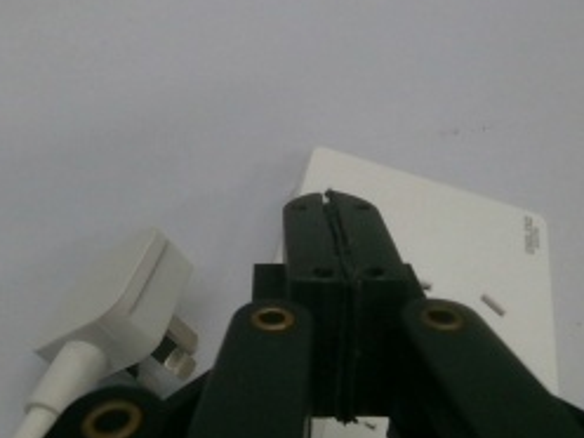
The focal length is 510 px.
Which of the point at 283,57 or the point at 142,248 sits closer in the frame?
the point at 142,248

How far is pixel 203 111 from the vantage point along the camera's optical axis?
0.676 ft

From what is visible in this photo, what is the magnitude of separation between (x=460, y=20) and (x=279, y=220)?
174mm

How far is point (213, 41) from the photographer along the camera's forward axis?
231 mm

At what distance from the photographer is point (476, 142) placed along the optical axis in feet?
0.744

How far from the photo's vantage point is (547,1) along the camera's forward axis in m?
0.307

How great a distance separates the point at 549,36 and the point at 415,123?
4.88 inches

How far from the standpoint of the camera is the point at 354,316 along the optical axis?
0.077m

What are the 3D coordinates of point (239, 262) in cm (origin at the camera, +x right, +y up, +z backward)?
(-1.8, -1.5, -17.2)

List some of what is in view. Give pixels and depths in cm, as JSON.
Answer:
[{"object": "power strip", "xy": [469, 267], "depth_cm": 15.9}]

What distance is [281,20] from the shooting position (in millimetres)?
249

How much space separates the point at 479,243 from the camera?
0.165 m

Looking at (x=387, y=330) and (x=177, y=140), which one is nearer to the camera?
(x=387, y=330)

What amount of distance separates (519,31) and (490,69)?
0.045m

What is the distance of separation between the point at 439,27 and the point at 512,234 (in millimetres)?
146

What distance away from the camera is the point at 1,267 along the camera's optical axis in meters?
0.154

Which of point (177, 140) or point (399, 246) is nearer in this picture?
point (399, 246)

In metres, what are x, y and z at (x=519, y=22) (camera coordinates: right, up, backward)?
(0.127, 0.111, -0.288)
